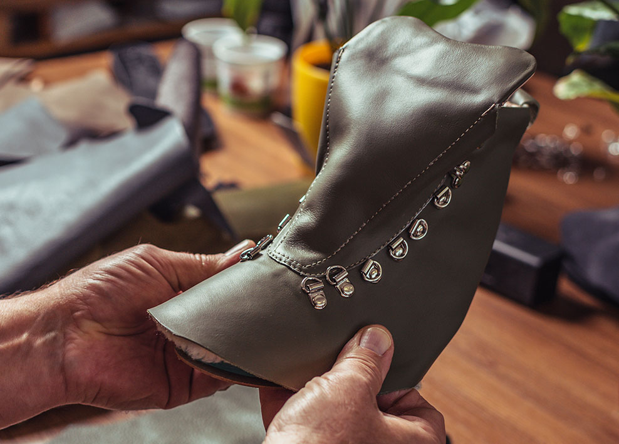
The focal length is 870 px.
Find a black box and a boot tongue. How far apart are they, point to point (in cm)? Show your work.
Black box: at (522, 266), depth ≈ 71.3 cm
Boot tongue: at (393, 135), depth ≈ 47.5 cm
Gap in the image plane ≈ 15.4 cm
Depth gap = 71.3 − 47.5 = 23.8 cm
Total distance = √(gap in the image plane² + depth gap²) = √(15.4² + 23.8²) = 28.3 cm
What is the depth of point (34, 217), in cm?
67.7
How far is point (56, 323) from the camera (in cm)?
56.9
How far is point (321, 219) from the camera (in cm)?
47.2
